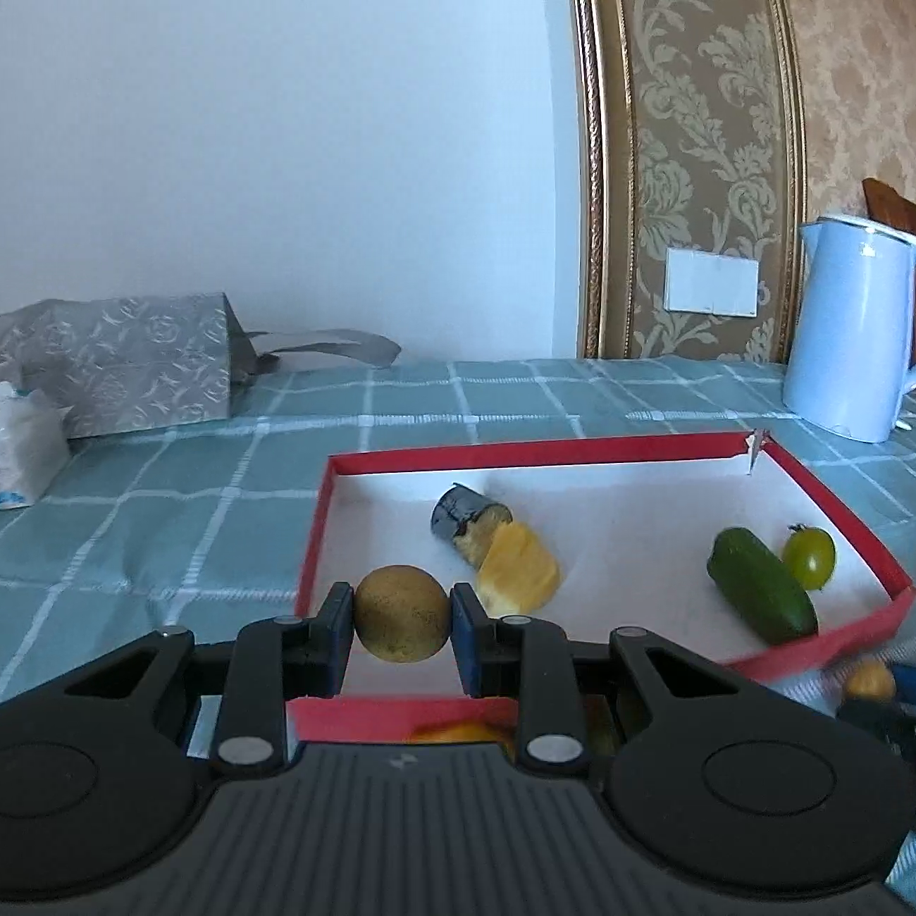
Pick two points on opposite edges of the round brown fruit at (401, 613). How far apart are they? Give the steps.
Actual size ≈ 2.6 cm
Edges: (401, 565), (401, 661)
Apparent size = 661 − 565 = 96 px
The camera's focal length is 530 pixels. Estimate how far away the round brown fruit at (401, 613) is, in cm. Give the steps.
Distance from the camera = focal length × actual size ÷ apparent size = 530 × 2.6 ÷ 96 = 14.4 cm
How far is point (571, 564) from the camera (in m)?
0.275
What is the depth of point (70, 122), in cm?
55.8
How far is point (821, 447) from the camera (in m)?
0.395
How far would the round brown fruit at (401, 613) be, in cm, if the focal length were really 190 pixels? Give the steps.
Distance from the camera = focal length × actual size ÷ apparent size = 190 × 2.6 ÷ 96 = 5.1 cm
